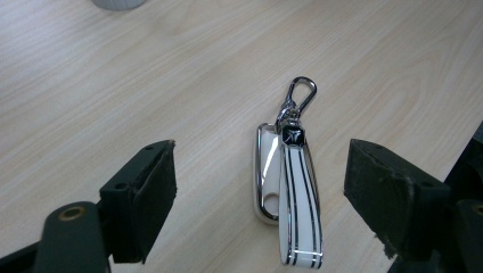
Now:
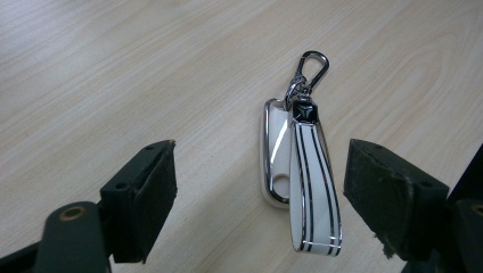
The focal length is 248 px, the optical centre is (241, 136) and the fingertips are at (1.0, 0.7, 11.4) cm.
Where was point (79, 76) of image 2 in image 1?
[87, 101]
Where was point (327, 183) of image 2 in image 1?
[311, 203]
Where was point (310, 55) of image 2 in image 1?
[299, 80]
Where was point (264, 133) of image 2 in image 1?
[257, 155]
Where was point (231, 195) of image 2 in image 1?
[227, 212]
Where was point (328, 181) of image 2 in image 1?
[312, 200]
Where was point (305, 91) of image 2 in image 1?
[294, 115]
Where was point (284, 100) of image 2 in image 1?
[275, 124]
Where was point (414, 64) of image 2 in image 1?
[394, 88]
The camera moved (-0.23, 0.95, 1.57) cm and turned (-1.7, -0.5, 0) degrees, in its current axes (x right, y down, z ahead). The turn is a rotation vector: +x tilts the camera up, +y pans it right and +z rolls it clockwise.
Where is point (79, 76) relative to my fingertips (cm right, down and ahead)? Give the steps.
Same point in image 1: (87, 101)
Lens distortion: small
With the camera's turn undone = (87, 101) rotated by (1.7, 0.5, 0) degrees = (89, 94)
Parallax in y = 94 - 76 = 18 px
Pixels from centre = 94 - 136 = -42 px
Depth = (focal length * move down - pixels from centre * move ahead) / parallax = (248 * 0.95 - (-42) * 1.57) / 18 = (235.6 - (-65.94)) / 18 = 301.54 / 18 = 16.8 cm
Right of the camera = (x - centre x) * depth / focal length = (79 - 241) * 16.8 / 248 = -11.0 cm
Down from the camera = (y - centre y) * depth / focal length = (76 - 136) * 16.8 / 248 = -4.1 cm
Offset = (right, down, depth) - fingertips = (-11.0, -4.1, 16.8) - (1.0, 0.7, 11.4) = (-12.0, -4.8, 5.4) cm
Is that point where the fingertips would close? no
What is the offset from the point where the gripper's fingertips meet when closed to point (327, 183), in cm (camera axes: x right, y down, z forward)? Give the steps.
Same point in image 1: (311, 203)
Lens distortion: small
With the camera's turn undone = (311, 203) rotated by (1.7, 0.5, 0) degrees = (313, 195)
Parallax in x = 313 - 327 = -14 px
Pixels from centre = 313 - 241 = 72 px
Depth = (focal length * move right - pixels from centre * move ahead) / parallax = (248 * (-0.23) - 72 * 1.57) / (-14) = (-57.04 - 113.04) / (-14) = -170.08 / (-14) = 12.1 cm
Right of the camera = (x - centre x) * depth / focal length = (327 - 241) * 12.1 / 248 = 4.2 cm
Down from the camera = (y - centre y) * depth / focal length = (183 - 136) * 12.1 / 248 = 2.3 cm
Offset = (right, down, depth) - fingertips = (4.2, 2.3, 12.1) - (1.0, 0.7, 11.4) = (3.2, 1.6, 0.7) cm
Is that point where the fingertips would close? maybe
